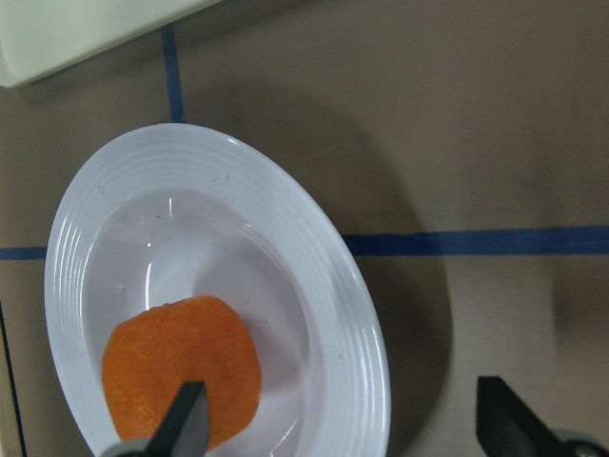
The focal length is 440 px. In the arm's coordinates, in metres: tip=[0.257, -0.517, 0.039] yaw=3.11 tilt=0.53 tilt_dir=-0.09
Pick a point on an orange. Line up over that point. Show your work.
Orange: pixel (193, 338)
Going straight down, the gripper lands at: (358, 370)
Gap right in the image ~ -0.058 m
Gap up in the image ~ 0.012 m
Image right, in the arm's axes = (cos(yaw), sin(yaw)) = (cos(3.11), sin(3.11)) = (-1.000, 0.032)
Image up, in the arm's axes = (-sin(yaw), cos(yaw)) = (-0.032, -1.000)
Move = gap right * image right + gap up * image up = -0.058 * (-1.000, 0.032) + 0.012 * (-0.032, -1.000) = (0.058, -0.014) m
New position = tip + move = (0.257, -0.517) + (0.058, -0.014) = (0.315, -0.531) m
Length of the move = sqrt(0.058**2 + (-0.014)**2) = 0.060 m
Lined up before the move (within 0.02 m)? 0.060 >= 0.02, so no
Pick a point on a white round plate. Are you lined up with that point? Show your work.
White round plate: pixel (176, 213)
Going straight down, the gripper lands at: (358, 370)
Gap right in the image ~ -0.102 m
Gap up in the image ~ 0.061 m
Image right, in the arm's axes = (cos(yaw), sin(yaw)) = (cos(3.11), sin(3.11)) = (-1.000, 0.032)
Image up, in the arm's axes = (-sin(yaw), cos(yaw)) = (-0.032, -1.000)
Move = gap right * image right + gap up * image up = -0.102 * (-1.000, 0.032) + 0.061 * (-0.032, -1.000) = (0.100, -0.064) m
New position = tip + move = (0.257, -0.517) + (0.100, -0.064) = (0.357, -0.581) m
Length of the move = sqrt(0.100**2 + (-0.064)**2) = 0.119 m
Lined up (within 0.02 m)? 0.119 >= 0.02, so no
